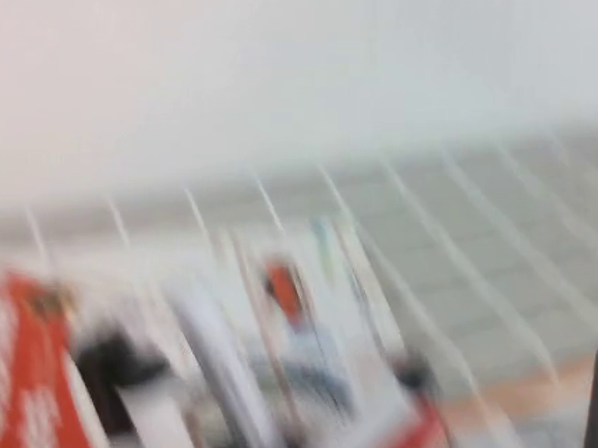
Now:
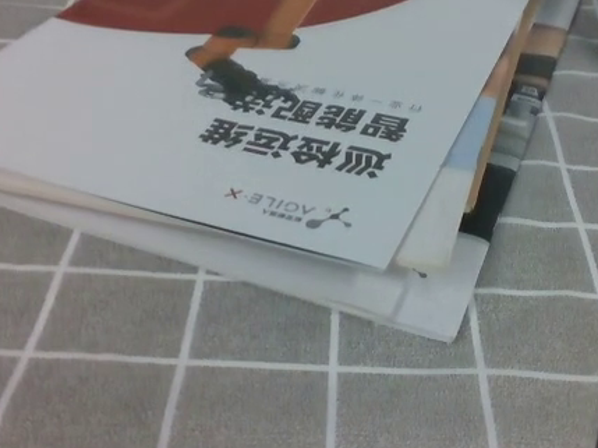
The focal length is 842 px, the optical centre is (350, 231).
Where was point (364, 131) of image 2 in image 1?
out of view
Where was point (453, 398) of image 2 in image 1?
out of view
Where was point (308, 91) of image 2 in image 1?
out of view
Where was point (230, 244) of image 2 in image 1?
out of view
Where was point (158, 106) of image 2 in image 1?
out of view
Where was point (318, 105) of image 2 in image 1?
out of view
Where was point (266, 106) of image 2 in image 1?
out of view
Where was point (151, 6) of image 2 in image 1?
out of view
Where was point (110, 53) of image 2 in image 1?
out of view
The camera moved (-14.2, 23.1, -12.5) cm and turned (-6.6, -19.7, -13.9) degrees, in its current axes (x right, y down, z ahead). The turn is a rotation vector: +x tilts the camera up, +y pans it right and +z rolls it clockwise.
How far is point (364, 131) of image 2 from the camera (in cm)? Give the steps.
In image 1: out of view, so can't triangulate
Depth by eye ≈ 33.8 cm
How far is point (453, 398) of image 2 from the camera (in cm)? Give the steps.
In image 1: out of view, so can't triangulate
Depth by eye ≈ 26.3 cm
